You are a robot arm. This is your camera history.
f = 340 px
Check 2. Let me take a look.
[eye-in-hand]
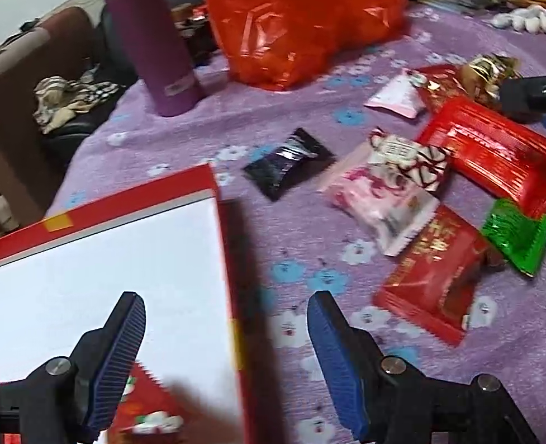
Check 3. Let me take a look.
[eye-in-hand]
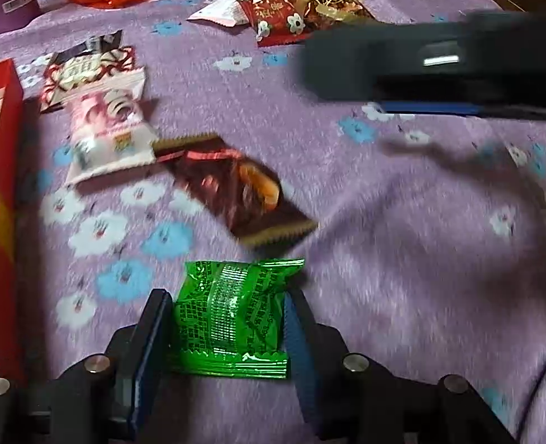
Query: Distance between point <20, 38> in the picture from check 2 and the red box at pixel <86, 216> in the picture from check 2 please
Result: ~141.7 cm
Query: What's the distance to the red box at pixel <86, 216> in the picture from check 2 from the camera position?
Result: ~24.2 cm
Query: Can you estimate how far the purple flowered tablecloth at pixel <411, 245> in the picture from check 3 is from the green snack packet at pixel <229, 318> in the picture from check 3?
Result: ~9.6 cm
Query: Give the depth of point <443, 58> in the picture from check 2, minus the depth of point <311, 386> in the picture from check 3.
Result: 24.7 cm
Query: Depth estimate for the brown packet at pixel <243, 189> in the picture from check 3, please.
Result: ~14.6 cm
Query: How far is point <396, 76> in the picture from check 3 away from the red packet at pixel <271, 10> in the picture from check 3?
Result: ~23.5 cm
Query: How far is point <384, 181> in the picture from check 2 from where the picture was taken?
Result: ~20.3 cm
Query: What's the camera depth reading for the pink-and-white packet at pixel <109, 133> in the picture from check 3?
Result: ~15.1 cm
